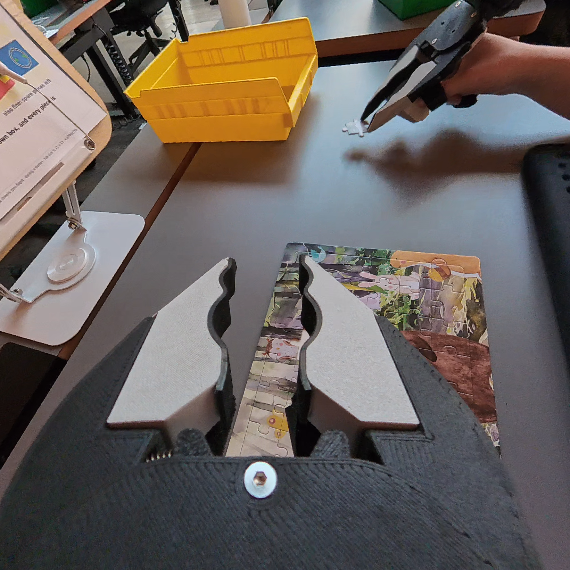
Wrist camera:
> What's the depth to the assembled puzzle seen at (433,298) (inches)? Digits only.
11.9
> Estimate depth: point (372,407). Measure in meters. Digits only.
0.067
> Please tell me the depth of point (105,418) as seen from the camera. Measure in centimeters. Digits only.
6.2
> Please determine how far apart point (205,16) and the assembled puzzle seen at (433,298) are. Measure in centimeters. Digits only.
447.8
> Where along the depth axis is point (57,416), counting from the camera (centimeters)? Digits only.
6.2
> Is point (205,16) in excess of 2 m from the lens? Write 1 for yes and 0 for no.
1
